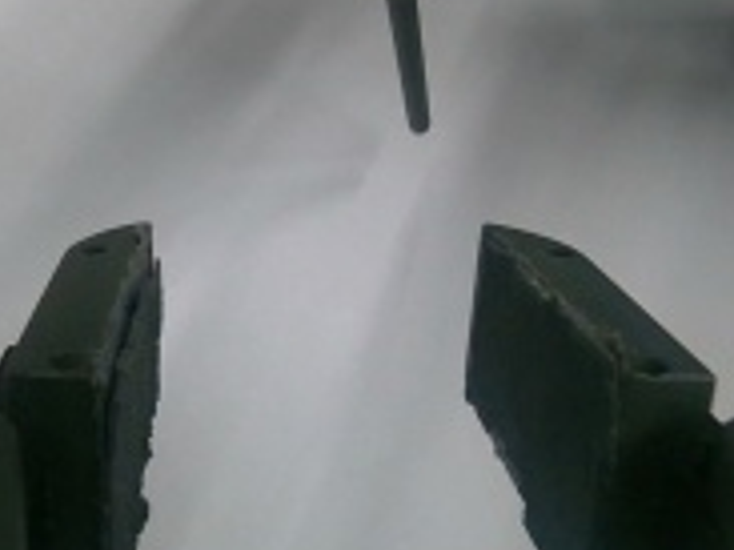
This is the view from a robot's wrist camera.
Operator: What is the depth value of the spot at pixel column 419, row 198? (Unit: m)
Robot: Around 0.248 m
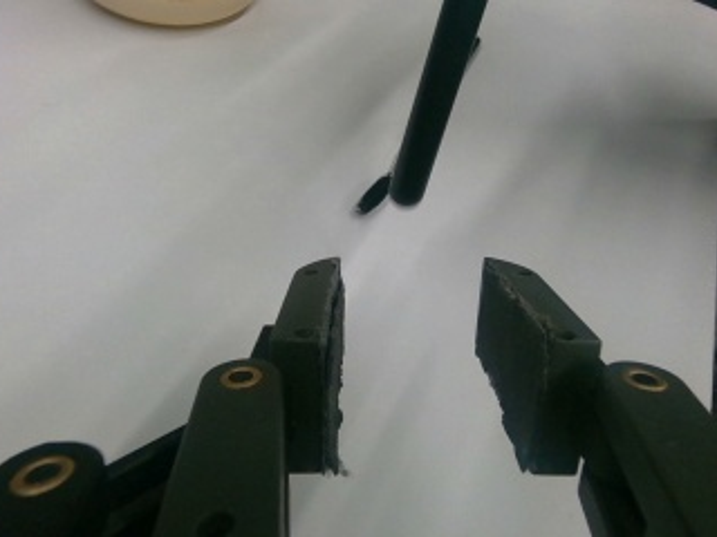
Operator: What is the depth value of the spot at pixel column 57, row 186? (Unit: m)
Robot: Around 0.187 m
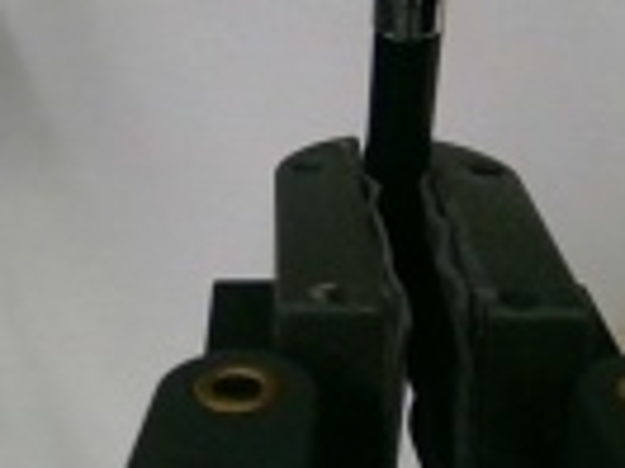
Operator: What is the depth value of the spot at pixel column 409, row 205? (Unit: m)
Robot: Around 0.110 m
